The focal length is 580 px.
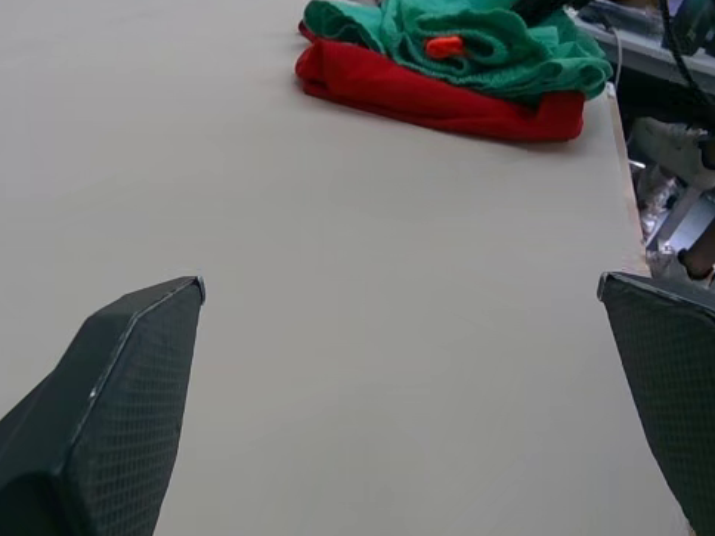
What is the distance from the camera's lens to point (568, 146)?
0.430 meters

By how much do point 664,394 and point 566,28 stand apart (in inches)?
18.78

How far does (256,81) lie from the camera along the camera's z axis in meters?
0.385

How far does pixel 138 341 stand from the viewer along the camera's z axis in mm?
73

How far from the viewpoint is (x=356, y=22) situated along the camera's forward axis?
0.455 metres

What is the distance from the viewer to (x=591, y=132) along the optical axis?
0.472 meters

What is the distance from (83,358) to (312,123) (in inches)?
11.91

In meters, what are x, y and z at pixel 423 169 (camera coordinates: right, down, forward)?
(0.038, -0.057, 0.336)

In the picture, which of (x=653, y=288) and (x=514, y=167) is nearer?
(x=653, y=288)

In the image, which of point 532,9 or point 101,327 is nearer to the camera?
point 101,327

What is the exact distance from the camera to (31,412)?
0.060 m

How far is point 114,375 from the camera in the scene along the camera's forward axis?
0.065 metres

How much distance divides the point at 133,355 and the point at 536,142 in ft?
1.307

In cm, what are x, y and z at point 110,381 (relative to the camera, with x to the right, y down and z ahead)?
(-2.8, 1.3, 6.4)

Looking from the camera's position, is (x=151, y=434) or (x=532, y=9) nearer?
(x=151, y=434)

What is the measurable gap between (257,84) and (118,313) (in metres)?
0.333

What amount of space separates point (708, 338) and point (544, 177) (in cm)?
31.3

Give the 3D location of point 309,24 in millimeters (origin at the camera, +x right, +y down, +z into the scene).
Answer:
(-40, -201, 471)

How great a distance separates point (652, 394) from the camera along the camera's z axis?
0.087 m

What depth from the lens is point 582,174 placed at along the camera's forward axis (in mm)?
393
